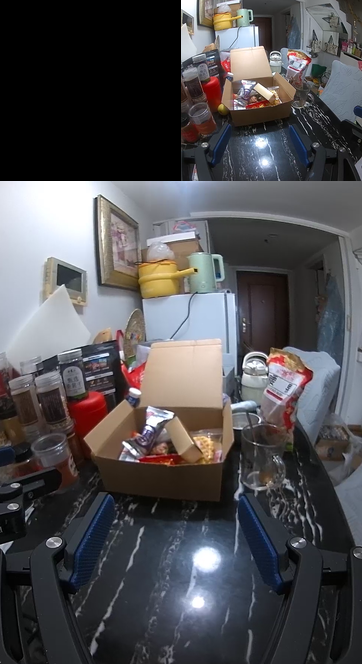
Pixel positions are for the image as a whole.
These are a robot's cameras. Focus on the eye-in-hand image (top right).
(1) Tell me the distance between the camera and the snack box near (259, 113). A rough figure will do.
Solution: 35 cm
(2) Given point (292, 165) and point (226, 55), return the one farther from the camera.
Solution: point (226, 55)
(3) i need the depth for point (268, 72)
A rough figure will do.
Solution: 57 cm
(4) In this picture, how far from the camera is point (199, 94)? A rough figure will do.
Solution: 29 cm
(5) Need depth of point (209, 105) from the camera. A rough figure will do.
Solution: 36 cm
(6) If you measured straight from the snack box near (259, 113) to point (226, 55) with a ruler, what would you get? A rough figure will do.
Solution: 53 cm
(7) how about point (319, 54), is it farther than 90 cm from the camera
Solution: yes
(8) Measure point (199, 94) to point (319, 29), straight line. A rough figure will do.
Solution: 258 cm
